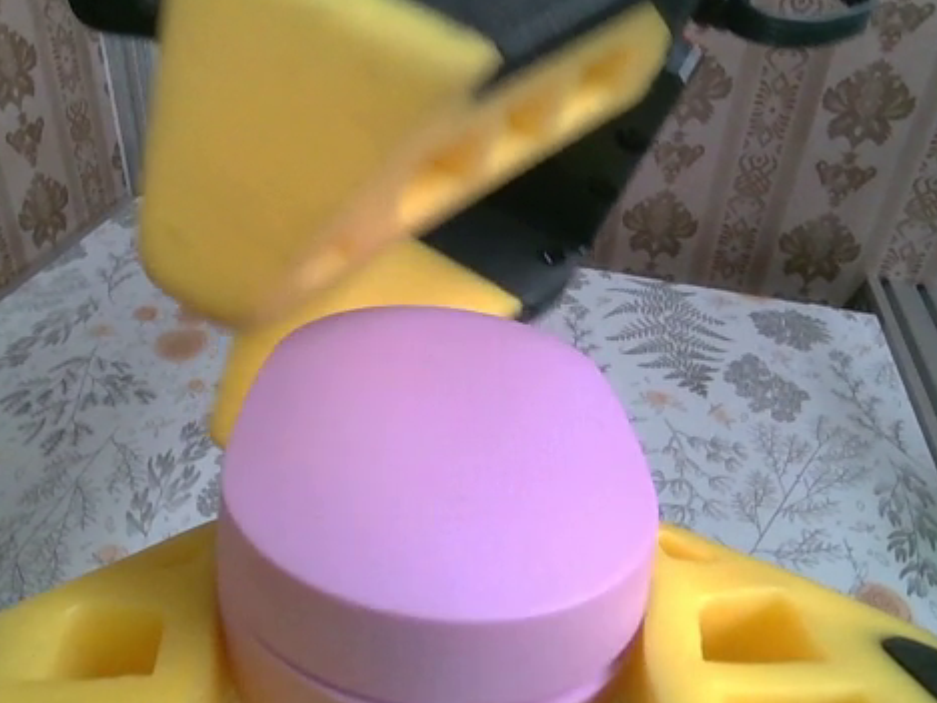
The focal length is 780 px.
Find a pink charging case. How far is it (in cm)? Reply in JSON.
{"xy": [435, 543], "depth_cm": 5.8}
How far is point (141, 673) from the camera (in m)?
0.067
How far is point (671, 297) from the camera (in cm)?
66.6
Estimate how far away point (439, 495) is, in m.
0.062
